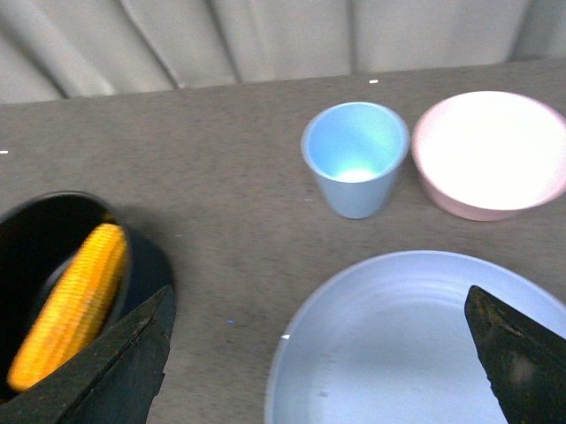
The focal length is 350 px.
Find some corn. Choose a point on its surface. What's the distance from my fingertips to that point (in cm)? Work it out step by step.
Where the fingertips would meet: at (311, 295), depth ≈ 10.0 cm
Corn: at (69, 321), depth ≈ 28.9 cm
Forward = object depth - fingertip depth = 28.9 - 10.0 = 18.9 cm
Right of the fingertips ≈ -18.5 cm
Down from the fingertips ≈ 6.5 cm
Straight-line distance = √(forward² + right² + down²) = √(18.9² + (-18.5)² + 6.5²) = 27.2 cm
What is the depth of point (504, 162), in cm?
31.9
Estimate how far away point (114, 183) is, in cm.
41.9
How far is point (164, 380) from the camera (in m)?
0.299
